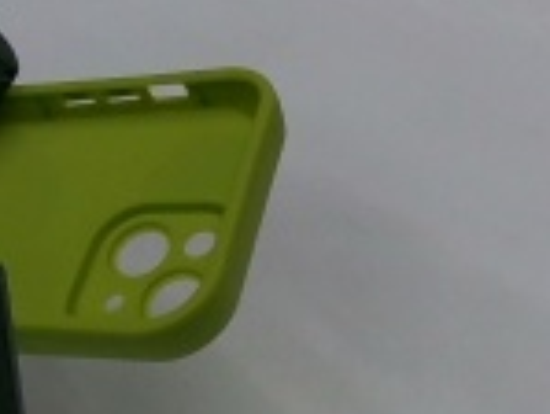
> Hey, which is nearer the camera, the spot at pixel (x=463, y=164) or the spot at pixel (x=444, y=24)? Tell me briefly.
The spot at pixel (x=463, y=164) is in front.
> The spot at pixel (x=282, y=205) is how far from the spot at pixel (x=463, y=164) in cm? Tell me briefly.
Just about 7.7 centimetres.
> I need the actual distance from the spot at pixel (x=27, y=290) to the spot at pixel (x=444, y=24), not the on-screen one. Give it in cm. Tell me briefly.
I get 29.8 centimetres.
> What distance is the spot at pixel (x=171, y=64) from the camera at in cm? Tell me briefly.
Around 41.2 centimetres.
> how far away is the spot at pixel (x=282, y=205) from the camera in this shot
Give it in cm. Tell me briefly.
31.8 centimetres, roughly.
> I need to know: is the spot at pixel (x=463, y=16) nearer the camera than the spot at pixel (x=42, y=153) is?
no
> is the camera less than 30 centimetres away from the spot at pixel (x=27, y=290)
yes
